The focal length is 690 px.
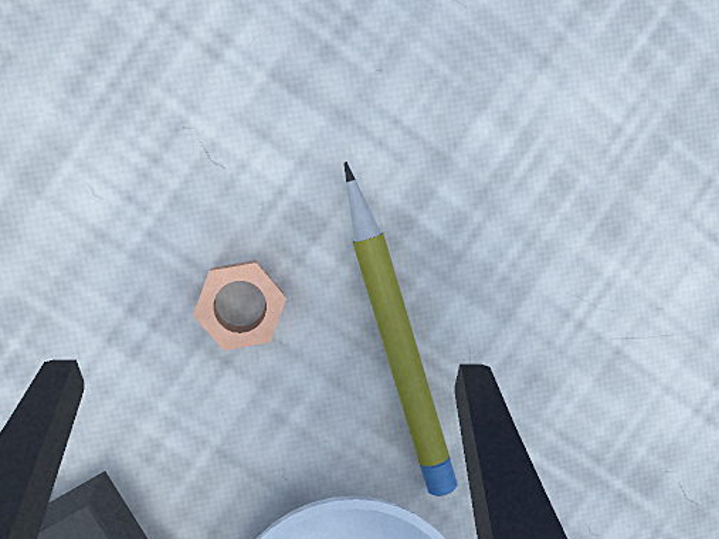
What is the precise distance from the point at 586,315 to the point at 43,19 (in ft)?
0.68

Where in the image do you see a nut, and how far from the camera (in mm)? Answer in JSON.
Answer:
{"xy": [250, 331], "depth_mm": 216}

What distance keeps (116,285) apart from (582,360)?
0.16 m

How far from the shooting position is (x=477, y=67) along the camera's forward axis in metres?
0.23

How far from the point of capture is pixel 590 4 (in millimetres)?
240

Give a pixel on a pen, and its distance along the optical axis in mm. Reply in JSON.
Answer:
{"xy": [400, 345], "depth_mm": 227}

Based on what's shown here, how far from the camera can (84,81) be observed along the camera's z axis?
0.21m

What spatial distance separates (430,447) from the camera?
0.23 metres

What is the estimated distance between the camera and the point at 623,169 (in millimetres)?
246

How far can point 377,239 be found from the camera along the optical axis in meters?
0.22

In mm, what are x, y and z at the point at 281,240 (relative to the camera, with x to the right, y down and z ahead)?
(-26, -10, 229)

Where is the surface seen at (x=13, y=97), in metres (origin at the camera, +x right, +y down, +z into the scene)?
(-0.109, -0.054, 0.211)

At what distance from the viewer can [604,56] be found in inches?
9.53

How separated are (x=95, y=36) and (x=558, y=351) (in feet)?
0.62

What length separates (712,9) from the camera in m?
0.25
